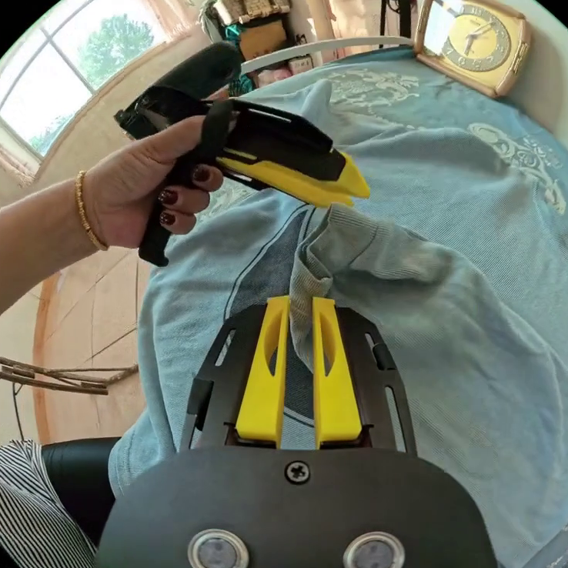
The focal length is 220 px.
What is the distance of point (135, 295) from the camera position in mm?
1451

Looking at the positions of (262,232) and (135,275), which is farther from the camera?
(135,275)

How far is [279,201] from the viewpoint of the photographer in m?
0.338

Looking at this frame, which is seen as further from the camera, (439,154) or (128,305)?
(128,305)

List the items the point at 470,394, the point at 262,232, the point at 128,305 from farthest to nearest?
the point at 128,305, the point at 262,232, the point at 470,394

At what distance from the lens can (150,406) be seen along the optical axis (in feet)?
0.908

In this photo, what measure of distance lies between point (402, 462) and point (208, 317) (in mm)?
300

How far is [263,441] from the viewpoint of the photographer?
0.184ft

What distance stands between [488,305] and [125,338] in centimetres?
184.9

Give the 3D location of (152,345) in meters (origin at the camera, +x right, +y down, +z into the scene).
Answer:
(-0.231, 0.101, 0.330)

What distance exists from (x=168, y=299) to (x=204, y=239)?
115 millimetres

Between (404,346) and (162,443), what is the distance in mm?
372

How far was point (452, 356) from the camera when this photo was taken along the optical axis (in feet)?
0.617

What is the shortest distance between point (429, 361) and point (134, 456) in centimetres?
46.8

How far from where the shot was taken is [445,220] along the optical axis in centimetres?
25.4

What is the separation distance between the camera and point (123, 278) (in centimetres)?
161.8

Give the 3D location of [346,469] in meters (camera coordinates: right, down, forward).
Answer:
(0.015, 0.047, 0.041)

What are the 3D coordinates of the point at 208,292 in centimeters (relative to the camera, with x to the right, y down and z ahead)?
(-11.5, 1.2, 31.8)

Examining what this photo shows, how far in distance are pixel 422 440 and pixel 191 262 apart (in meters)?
0.408

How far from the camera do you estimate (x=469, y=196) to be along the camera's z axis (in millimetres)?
252

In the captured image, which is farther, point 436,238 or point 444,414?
point 436,238

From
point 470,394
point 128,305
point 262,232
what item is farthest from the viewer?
point 128,305

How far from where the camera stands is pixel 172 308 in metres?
0.326
